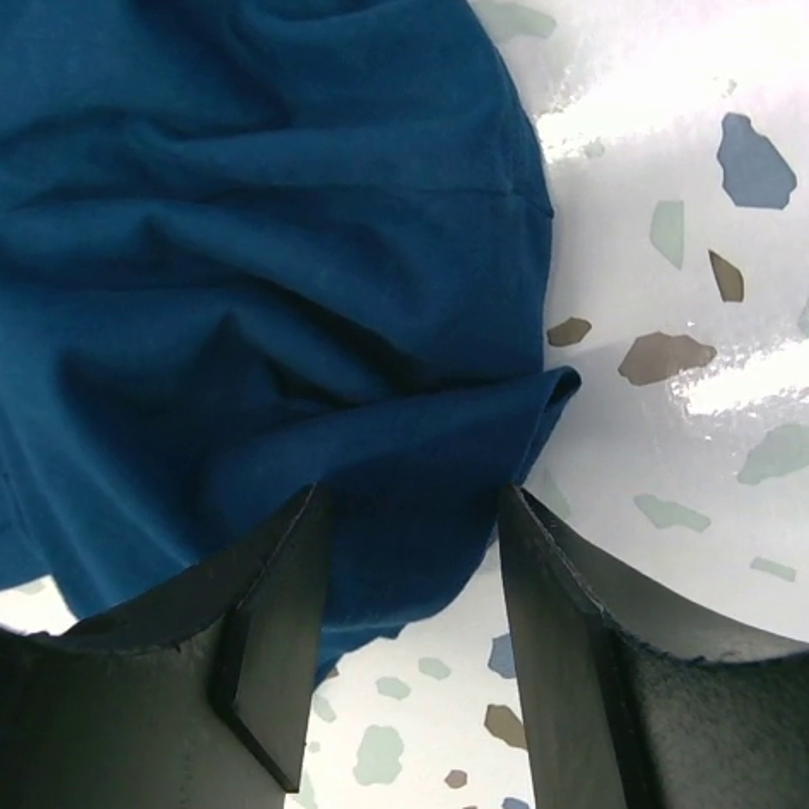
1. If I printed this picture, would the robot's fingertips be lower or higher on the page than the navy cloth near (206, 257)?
lower
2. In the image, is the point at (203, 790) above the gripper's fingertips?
no
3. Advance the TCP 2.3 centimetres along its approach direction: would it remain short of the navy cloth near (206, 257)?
yes
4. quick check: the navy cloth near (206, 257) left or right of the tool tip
left
